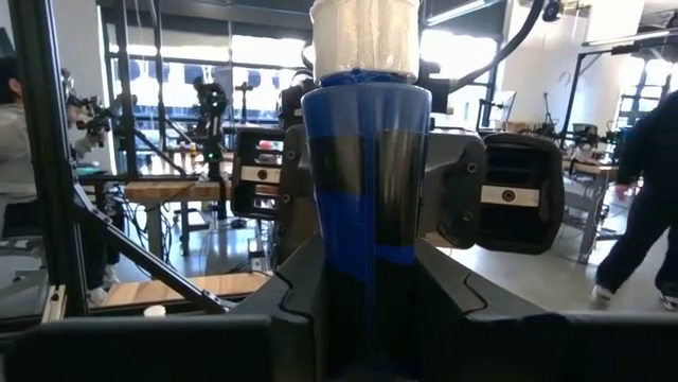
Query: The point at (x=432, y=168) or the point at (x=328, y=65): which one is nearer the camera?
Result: The point at (x=328, y=65).
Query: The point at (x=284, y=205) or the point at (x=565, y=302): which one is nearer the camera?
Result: The point at (x=284, y=205).
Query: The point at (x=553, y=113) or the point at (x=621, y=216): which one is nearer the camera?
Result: The point at (x=621, y=216).
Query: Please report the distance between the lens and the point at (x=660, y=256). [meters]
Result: 3.16 m.
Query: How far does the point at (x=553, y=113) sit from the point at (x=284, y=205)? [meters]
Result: 4.91 m.
